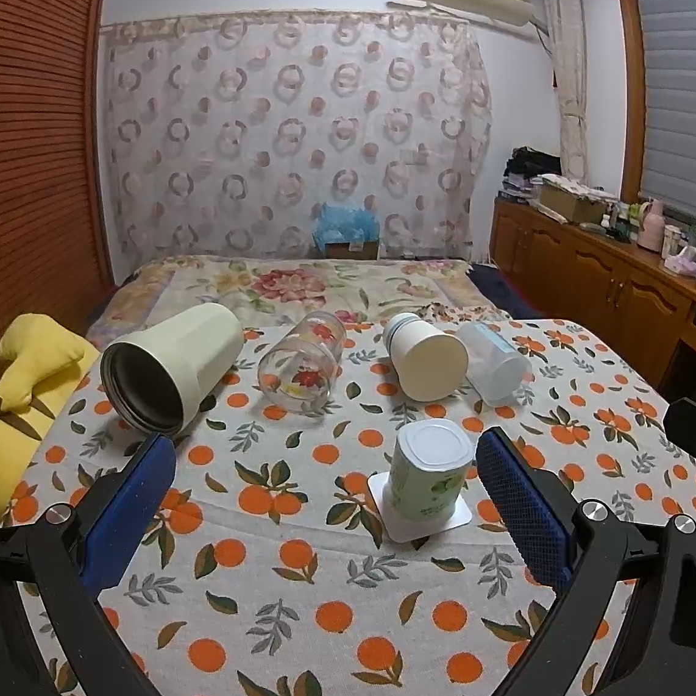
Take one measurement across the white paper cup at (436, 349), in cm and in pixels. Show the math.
Actual size ≈ 6.8 cm
Opposite edges: (393, 366), (461, 341)
Size in pixels = sqrt((461 - 393)^2 + (366 - 341)^2) = 72 px
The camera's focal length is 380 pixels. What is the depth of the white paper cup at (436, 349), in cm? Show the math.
Depth = focal length * actual size / size in pixels = 380 * 6.8 / 72 = 35.9 cm
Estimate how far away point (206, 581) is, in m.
0.184
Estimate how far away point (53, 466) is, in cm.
24.4
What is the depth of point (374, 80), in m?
1.822
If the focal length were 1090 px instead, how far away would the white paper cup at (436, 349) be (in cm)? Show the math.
Depth = focal length * actual size / size in pixels = 1090 * 6.8 / 72 = 102.9 cm
